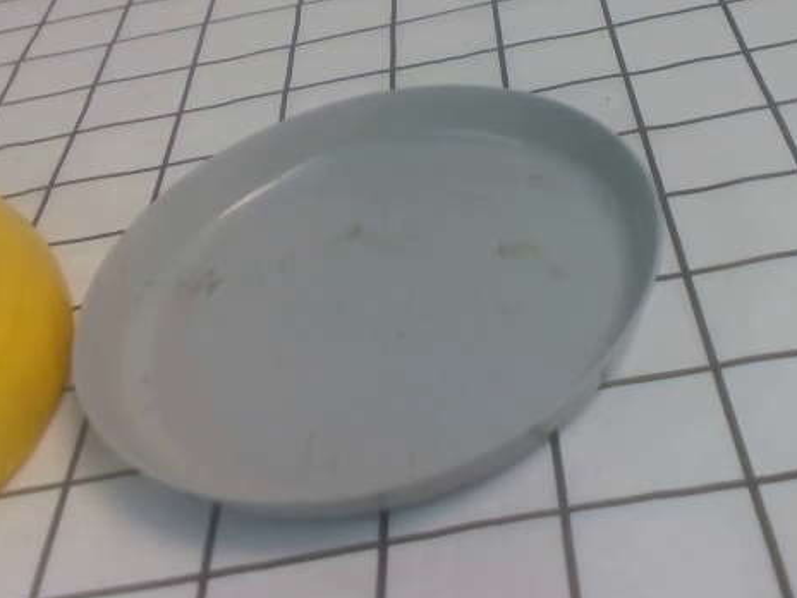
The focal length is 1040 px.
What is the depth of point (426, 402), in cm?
30.5
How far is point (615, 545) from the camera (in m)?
0.261
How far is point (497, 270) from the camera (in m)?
0.342
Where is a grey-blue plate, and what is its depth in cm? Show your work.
Position in the image: (380, 292)
Opposite edges: (79, 401), (659, 208)
Size in pixels = sqrt((659 - 79)^2 + (401 - 208)^2) = 611 px
Actual size ≈ 18.6 cm
Depth = focal length * actual size / size in pixels = 1040 * 18.6 / 611 = 31.7 cm
